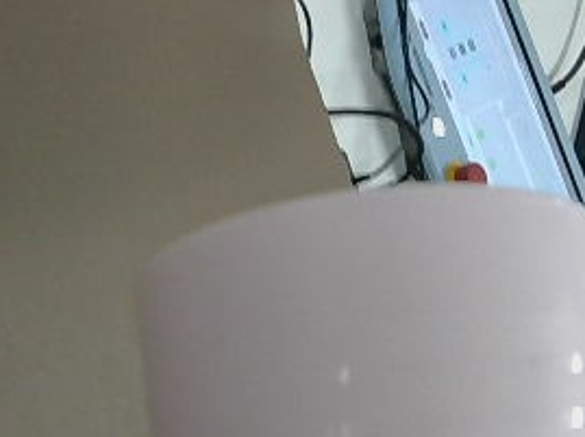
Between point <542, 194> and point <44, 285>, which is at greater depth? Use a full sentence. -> In terms of distance to the camera, between point <542, 194> and point <44, 285> the larger belongs to point <44, 285>.
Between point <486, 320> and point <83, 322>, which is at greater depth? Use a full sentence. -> In terms of distance to the camera, between point <486, 320> and point <83, 322> the larger belongs to point <83, 322>.
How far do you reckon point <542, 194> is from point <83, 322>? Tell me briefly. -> The distance separating point <542, 194> and point <83, 322> is roughly 351 mm.
